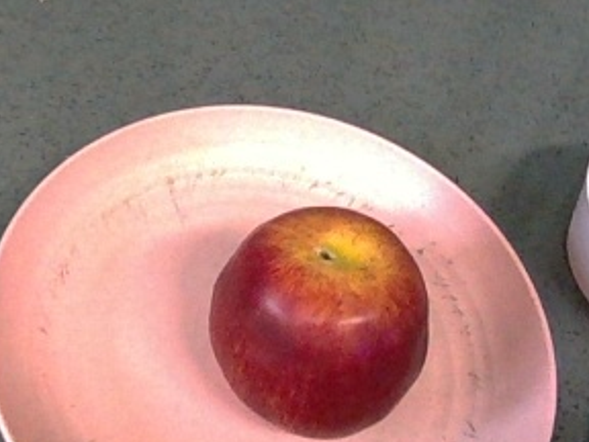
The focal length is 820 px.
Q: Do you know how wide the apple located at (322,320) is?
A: 7.7 centimeters wide.
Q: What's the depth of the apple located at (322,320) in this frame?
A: 26.8 centimeters, roughly.
